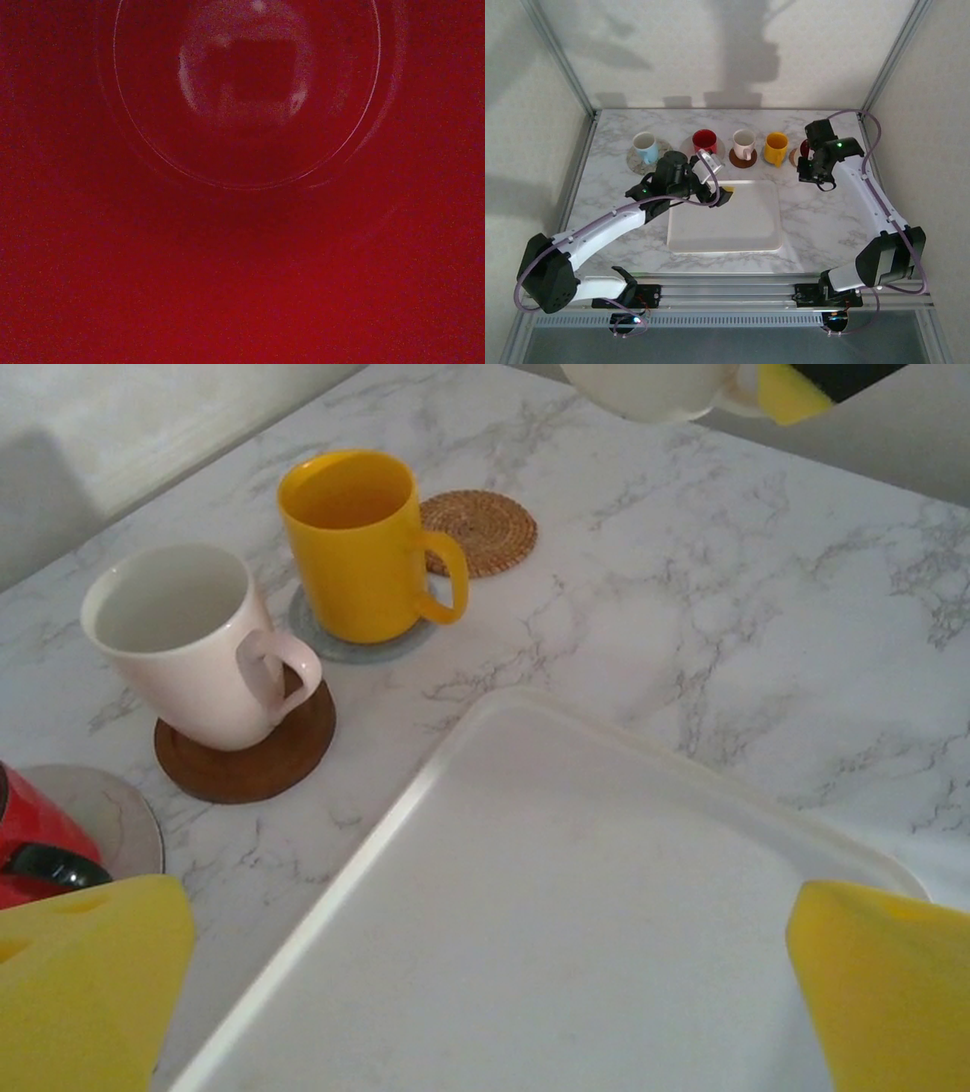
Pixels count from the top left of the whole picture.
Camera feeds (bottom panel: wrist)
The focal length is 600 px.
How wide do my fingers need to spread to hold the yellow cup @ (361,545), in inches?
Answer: To fit around the yellow cup @ (361,545), the fingers should spread 3.1 inches.
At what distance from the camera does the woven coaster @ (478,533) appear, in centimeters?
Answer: Along the camera's viewing axis, the woven coaster @ (478,533) is 47.6 centimeters out.
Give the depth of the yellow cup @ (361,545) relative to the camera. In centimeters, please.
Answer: Seen from the camera, the yellow cup @ (361,545) lies at a depth of 32.8 centimeters.
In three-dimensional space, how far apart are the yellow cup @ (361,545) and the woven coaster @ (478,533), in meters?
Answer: Straight-line distance, the yellow cup @ (361,545) to the woven coaster @ (478,533): 0.170 meters.
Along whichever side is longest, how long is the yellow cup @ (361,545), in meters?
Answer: Taking its longest dimension, the yellow cup @ (361,545) measures about 0.116 meters.
